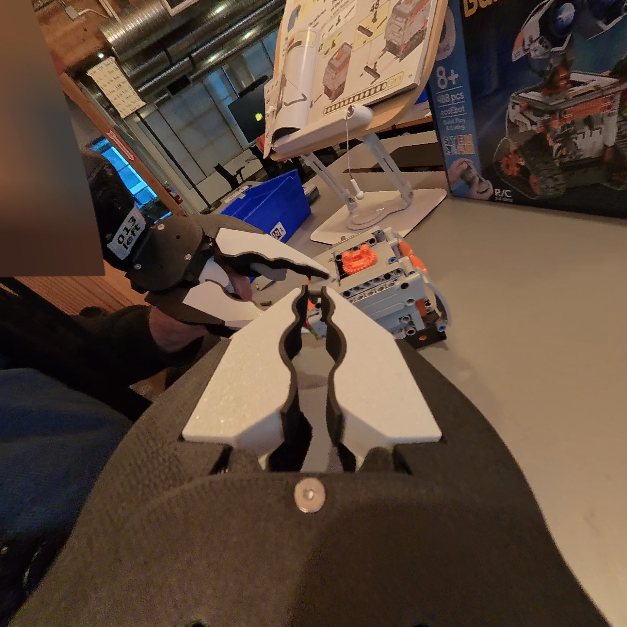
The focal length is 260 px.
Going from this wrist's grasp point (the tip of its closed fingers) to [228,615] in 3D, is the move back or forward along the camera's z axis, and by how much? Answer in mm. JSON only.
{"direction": "back", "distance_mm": 116}

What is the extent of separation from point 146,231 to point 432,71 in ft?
1.19

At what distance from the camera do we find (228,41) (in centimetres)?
469.9

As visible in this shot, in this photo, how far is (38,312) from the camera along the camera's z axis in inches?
10.97

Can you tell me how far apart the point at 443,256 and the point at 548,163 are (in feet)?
0.41

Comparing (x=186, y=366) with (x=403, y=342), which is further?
(x=186, y=366)

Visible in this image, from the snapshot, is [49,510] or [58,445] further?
[58,445]

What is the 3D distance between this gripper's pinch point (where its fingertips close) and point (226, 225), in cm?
12.5

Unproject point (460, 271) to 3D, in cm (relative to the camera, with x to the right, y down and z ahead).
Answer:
(16.7, -4.7, 29.7)

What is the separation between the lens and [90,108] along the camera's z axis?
12.105 ft

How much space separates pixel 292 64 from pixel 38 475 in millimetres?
534

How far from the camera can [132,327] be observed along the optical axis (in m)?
0.30

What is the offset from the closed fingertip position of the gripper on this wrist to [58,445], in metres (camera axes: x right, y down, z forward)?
(-0.197, 0.117, 0.050)

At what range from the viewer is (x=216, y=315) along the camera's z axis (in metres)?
0.21

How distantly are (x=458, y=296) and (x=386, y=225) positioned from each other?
20.9cm

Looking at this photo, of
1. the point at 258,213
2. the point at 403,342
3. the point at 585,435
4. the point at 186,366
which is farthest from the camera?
the point at 258,213

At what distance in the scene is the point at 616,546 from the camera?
5.07 inches

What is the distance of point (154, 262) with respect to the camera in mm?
219

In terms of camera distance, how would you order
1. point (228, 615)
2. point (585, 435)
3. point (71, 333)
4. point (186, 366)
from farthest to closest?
1. point (186, 366)
2. point (71, 333)
3. point (585, 435)
4. point (228, 615)

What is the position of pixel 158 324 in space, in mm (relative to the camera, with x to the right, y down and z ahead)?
(-164, 12, 277)

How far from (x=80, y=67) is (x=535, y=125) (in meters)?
5.84

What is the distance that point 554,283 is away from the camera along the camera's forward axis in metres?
0.23

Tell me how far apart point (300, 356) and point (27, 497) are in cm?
24.1

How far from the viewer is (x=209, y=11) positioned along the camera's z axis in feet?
12.53

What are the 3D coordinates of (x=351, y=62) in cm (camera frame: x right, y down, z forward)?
(4.5, -29.9, 31.3)

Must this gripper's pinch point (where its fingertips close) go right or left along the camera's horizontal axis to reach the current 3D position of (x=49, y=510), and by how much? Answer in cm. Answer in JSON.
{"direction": "left", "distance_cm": 17.9}

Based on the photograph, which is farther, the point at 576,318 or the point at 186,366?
the point at 186,366
